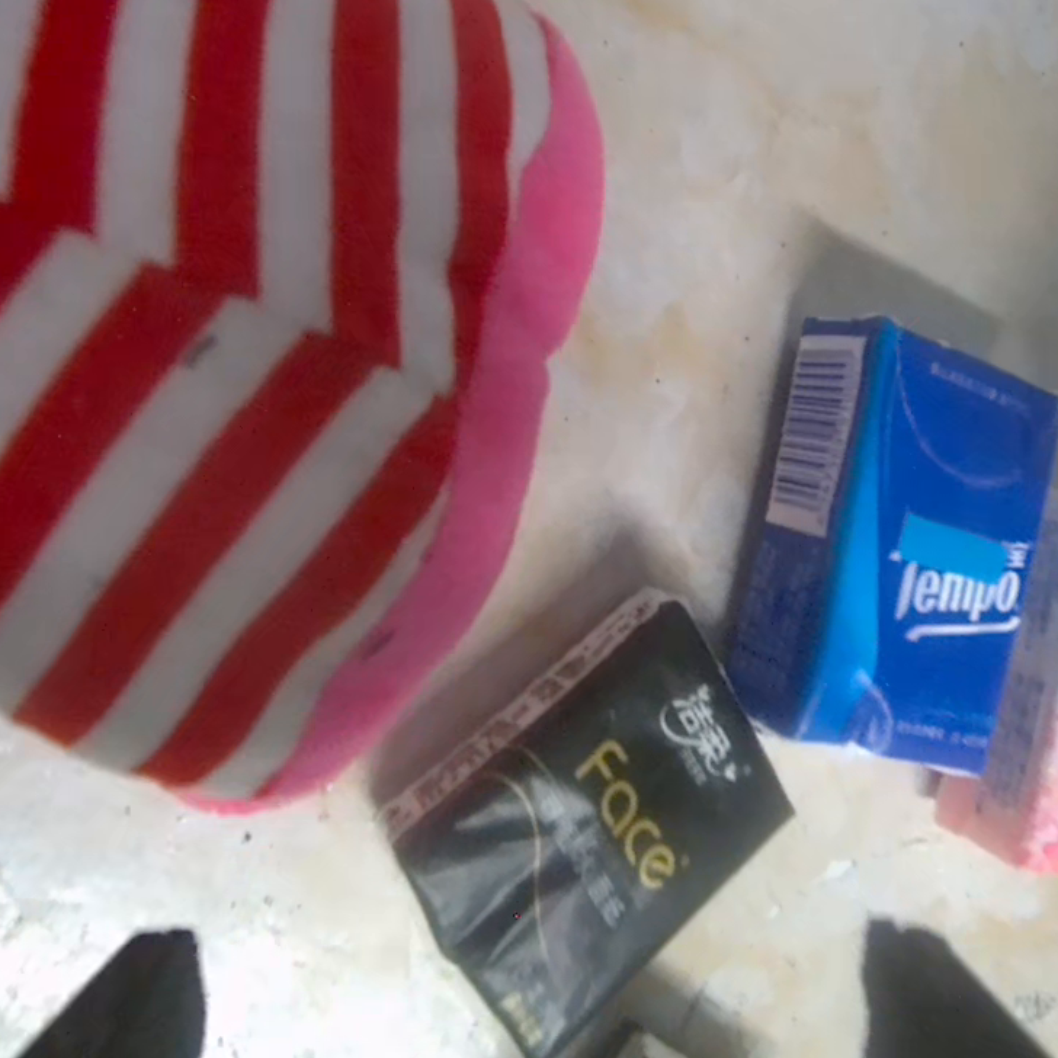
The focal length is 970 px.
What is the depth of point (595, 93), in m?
0.178
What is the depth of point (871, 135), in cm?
20.5
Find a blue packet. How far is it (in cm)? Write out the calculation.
Pixel: (919, 442)
Opposite edges: (851, 744), (939, 344)
Span in pixels = sqrt((939 - 851)**2 + (744 - 344)**2) = 410 px
Real span ~ 7.0 cm
Depth = focal length * real span / span in pixels = 970 * 7.0 / 410 = 16.6 cm
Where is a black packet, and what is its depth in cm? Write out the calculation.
Pixel: (609, 800)
Opposite edges: (445, 953), (737, 702)
Span in pixels = sqrt((737 - 445)**2 + (953 - 702)**2) = 385 px
Real span ~ 6.1 cm
Depth = focal length * real span / span in pixels = 970 * 6.1 / 385 = 15.4 cm
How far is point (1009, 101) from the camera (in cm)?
22.0
